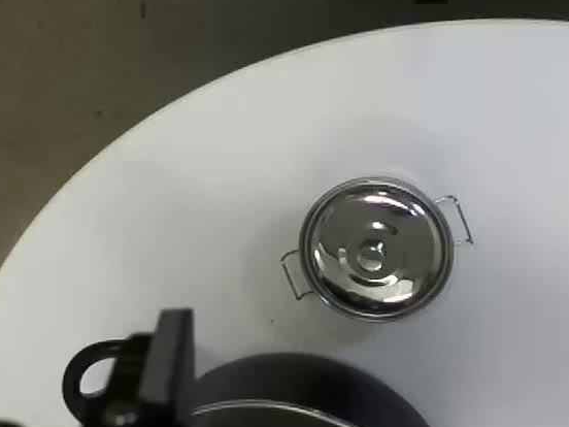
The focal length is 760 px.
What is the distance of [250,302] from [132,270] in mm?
100

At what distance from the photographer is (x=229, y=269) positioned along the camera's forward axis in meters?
0.587

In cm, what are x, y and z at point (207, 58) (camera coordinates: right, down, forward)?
(-14.4, -28.9, 142.5)

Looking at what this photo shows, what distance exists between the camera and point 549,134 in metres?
0.510

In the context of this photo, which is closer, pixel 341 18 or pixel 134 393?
pixel 134 393

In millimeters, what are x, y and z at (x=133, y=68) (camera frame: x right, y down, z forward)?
(-292, -278, 1463)

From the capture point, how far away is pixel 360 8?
4.396 feet

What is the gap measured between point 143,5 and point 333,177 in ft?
3.265

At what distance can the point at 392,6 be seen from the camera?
1328 millimetres

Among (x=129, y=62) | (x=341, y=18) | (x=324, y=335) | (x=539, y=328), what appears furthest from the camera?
(x=129, y=62)

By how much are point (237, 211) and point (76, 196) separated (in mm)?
133

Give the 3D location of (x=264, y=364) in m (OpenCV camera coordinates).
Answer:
(-0.015, 0.112, 0.552)

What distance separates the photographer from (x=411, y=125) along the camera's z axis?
0.528m

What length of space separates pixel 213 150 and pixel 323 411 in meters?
0.209

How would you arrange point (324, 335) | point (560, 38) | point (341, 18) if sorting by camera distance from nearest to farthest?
point (560, 38)
point (324, 335)
point (341, 18)

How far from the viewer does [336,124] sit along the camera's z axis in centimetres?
53.9

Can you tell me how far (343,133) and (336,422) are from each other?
20.0 centimetres

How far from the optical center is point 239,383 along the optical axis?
0.520 metres

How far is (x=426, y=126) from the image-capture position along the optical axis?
52.6 cm

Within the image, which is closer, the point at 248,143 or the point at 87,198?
the point at 248,143

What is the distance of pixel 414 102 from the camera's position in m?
0.524

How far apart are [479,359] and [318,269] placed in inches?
5.61

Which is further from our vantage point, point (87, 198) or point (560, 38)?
point (87, 198)
